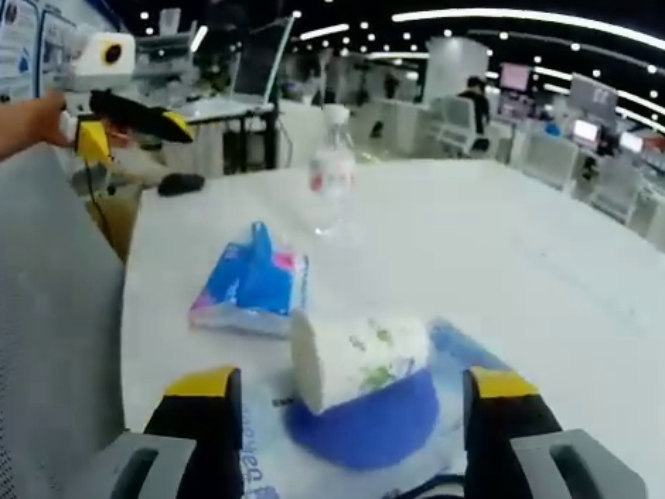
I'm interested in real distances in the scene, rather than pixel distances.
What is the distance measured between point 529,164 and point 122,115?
8.771 ft

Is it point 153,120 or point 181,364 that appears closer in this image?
point 181,364

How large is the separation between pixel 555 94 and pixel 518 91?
8.138ft

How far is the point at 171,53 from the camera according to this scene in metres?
3.412

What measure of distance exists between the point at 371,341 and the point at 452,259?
0.862ft

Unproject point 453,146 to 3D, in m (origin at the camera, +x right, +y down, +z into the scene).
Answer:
(1.213, -1.044, 2.729)

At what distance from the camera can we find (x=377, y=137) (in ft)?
16.295

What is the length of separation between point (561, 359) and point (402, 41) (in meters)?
5.950

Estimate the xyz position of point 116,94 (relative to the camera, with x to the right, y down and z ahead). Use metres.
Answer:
(-0.241, -0.168, 0.233)

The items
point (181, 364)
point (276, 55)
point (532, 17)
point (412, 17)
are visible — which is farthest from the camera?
point (412, 17)

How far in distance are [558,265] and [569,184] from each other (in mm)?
2158

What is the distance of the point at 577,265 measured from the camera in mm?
397

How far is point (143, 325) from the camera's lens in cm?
24.6

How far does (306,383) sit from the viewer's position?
17.9 centimetres

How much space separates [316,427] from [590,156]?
336.0 cm

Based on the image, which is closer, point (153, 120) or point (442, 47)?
point (153, 120)

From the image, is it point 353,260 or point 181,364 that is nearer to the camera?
point 181,364

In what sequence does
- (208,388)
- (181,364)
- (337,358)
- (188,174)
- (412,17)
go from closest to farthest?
(208,388), (337,358), (181,364), (188,174), (412,17)

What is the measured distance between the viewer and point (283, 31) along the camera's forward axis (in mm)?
584

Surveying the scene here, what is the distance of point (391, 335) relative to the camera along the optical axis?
18.0cm

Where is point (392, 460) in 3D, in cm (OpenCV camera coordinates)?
(3.6, 13.3, 15.2)

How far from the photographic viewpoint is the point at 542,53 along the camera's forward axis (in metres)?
3.604

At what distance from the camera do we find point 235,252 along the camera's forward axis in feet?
1.114
